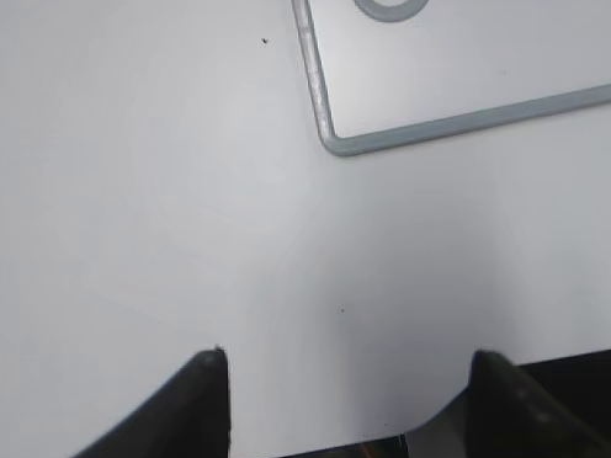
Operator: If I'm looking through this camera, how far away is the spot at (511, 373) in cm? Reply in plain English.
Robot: Looks like 10.4 centimetres.
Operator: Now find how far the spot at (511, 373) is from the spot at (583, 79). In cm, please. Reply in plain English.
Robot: It comes to 21.8 centimetres.
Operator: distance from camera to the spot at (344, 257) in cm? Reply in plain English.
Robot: Approximately 30.1 centimetres.
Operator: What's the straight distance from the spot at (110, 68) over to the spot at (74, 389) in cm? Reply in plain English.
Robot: About 16.3 centimetres.
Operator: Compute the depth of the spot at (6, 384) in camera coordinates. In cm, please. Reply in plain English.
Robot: Approximately 32.0 centimetres.
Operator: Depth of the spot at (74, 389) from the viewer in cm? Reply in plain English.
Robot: Around 31.8 centimetres.
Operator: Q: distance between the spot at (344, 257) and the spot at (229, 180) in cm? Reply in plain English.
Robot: ~6.8 centimetres
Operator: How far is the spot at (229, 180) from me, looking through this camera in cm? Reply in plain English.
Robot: Depth: 30.0 centimetres.
